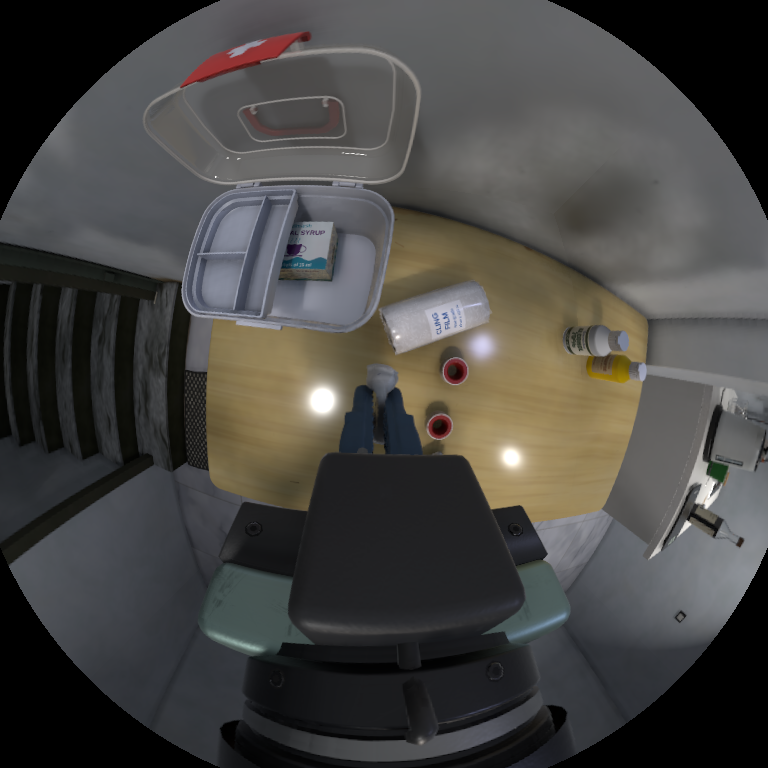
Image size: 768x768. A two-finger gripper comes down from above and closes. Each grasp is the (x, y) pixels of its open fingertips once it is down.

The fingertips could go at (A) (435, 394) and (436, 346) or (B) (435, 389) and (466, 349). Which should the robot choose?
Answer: B

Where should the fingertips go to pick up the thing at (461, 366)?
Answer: [[445, 391], [456, 349]]

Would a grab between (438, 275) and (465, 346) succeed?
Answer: Yes

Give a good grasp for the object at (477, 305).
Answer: [[423, 284], [445, 346]]

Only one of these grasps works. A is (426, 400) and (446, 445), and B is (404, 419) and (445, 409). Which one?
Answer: A

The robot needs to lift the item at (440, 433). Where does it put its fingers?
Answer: [[421, 437], [452, 408]]

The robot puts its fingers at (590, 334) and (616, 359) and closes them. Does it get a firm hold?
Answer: Yes

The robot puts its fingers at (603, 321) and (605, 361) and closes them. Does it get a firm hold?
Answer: Yes

